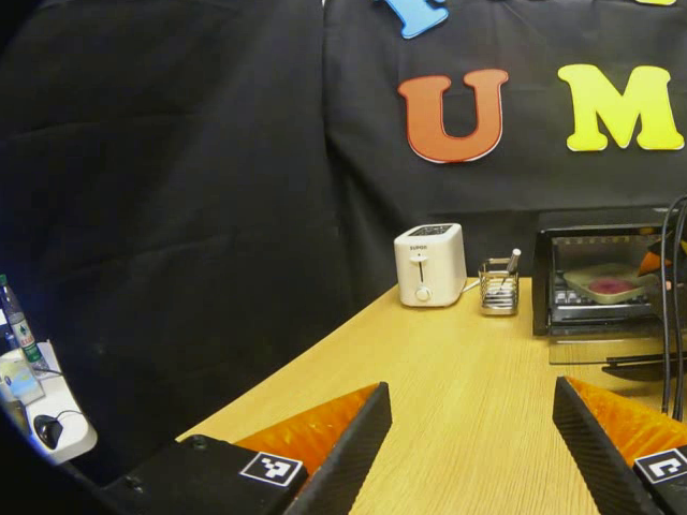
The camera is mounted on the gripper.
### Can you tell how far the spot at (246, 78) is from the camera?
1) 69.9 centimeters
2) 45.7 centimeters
1)

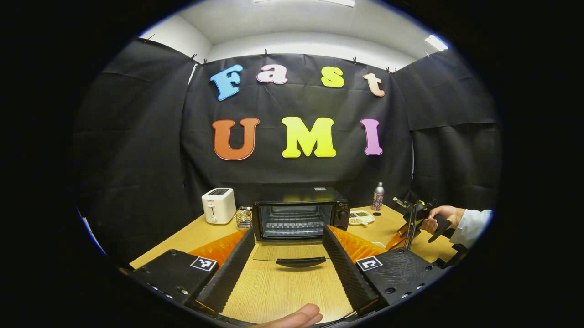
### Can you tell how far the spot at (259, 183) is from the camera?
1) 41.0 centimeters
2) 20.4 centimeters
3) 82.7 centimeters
3)

